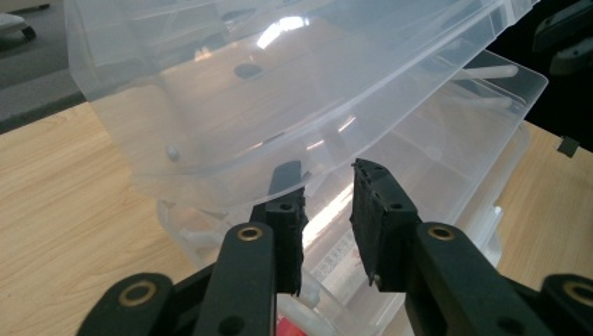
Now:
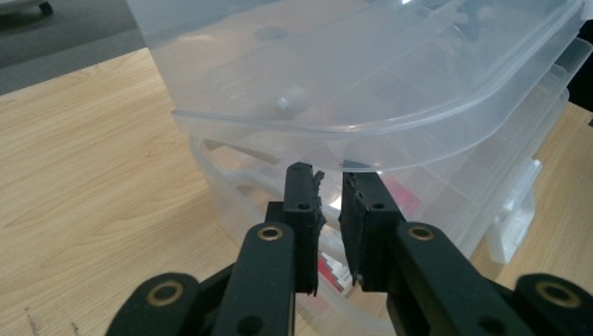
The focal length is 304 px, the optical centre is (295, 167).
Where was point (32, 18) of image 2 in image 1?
[15, 43]
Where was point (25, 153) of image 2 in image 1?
out of view
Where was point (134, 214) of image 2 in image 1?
[109, 268]
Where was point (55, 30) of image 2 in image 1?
[38, 54]
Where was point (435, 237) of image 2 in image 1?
on the gripper
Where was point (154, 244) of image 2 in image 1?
hidden
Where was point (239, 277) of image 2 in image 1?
on the gripper
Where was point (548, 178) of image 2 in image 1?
[520, 209]
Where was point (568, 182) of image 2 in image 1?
[538, 212]
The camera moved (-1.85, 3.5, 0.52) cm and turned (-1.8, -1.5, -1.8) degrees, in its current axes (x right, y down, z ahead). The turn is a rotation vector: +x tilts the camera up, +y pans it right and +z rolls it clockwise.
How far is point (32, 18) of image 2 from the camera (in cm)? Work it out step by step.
Match in image 1: (15, 43)
Lens distortion: small
Without the rotation = (15, 43) rotated by (1.8, 1.5, 1.8) degrees = (30, 26)
Disparity in y = 26 - 18 = 8 px, too small to triangulate
Depth ≈ 142.6 cm
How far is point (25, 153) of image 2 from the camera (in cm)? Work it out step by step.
Match in image 1: out of view, so can't triangulate
Depth ≈ 30.2 cm
